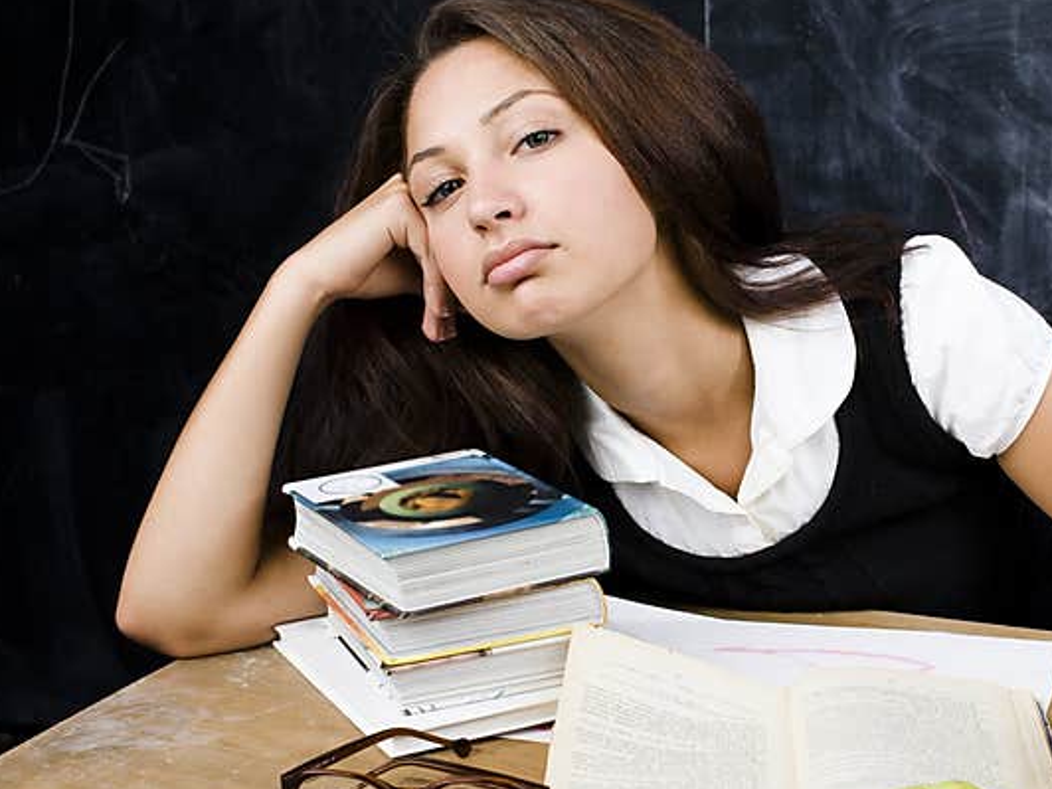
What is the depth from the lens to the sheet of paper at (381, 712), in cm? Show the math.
Edges: (274, 649), (557, 704)
Actual span across the line of sight ≈ 21.8 cm
Span in the image = √((557 - 274)² + (704 - 649)²) = 288 px
Focal length ≈ 1690 px
Depth = focal length × actual span / span in the image = 1690 × 21.8 / 288 = 127.9 cm
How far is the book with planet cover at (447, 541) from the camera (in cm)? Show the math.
Edges: (309, 558), (592, 506)
Actual span across the line of sight ≈ 21.2 cm
Span in the image = √((592 - 309)² + (558 - 506)²) = 288 px
Depth = focal length × actual span / span in the image = 1690 × 21.2 / 288 = 124.4 cm
